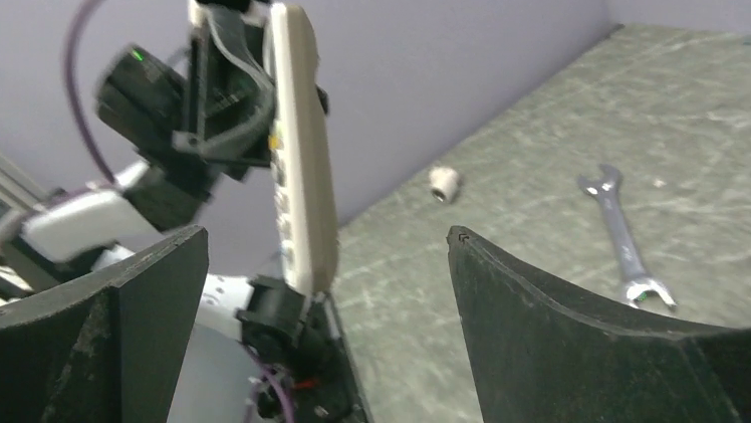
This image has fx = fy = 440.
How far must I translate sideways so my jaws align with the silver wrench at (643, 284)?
30.4 cm right
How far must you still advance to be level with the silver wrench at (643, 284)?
11.6 cm
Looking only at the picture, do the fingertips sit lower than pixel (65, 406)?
no
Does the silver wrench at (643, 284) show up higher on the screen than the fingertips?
no
